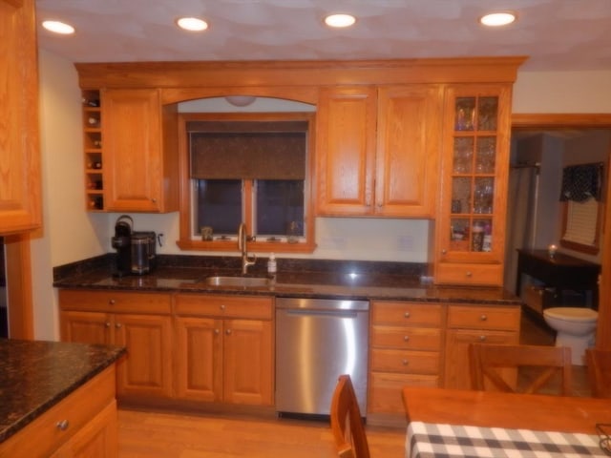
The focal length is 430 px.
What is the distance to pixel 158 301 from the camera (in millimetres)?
2756

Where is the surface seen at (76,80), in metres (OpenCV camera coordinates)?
(-1.58, -1.02, 2.94)

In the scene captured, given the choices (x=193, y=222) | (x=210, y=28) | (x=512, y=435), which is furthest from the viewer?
(x=193, y=222)

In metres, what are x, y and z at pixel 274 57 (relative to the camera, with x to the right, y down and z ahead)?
(-0.20, -1.09, 2.70)

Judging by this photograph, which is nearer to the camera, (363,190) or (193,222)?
(363,190)

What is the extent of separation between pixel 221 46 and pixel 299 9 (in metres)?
0.69

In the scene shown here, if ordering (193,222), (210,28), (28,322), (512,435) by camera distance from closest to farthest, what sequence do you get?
(512,435)
(210,28)
(28,322)
(193,222)

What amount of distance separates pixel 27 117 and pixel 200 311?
158 centimetres

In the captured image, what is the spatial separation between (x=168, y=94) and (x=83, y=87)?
607mm

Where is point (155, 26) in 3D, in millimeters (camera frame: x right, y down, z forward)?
(-780, -1053, 2209)

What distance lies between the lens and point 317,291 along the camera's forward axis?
8.74 ft

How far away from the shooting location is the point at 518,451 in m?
1.24

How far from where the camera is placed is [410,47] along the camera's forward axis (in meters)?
2.47

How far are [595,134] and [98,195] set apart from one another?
4832mm

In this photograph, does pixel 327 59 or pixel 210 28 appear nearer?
pixel 210 28

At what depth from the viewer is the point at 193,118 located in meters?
3.25

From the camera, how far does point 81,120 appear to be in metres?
3.01

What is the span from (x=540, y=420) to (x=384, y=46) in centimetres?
202

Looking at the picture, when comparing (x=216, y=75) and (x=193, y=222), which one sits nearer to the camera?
(x=216, y=75)

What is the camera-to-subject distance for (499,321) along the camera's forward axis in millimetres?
2568

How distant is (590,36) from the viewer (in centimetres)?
223

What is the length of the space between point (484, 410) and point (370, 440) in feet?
4.27

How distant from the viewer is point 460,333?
259cm
